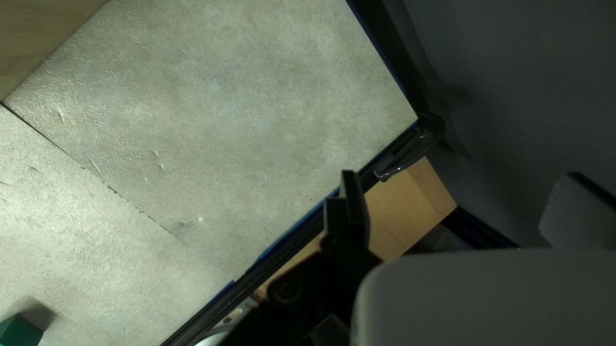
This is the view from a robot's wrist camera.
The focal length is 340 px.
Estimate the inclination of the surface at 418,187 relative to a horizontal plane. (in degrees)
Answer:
1°
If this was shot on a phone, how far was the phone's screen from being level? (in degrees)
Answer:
27°
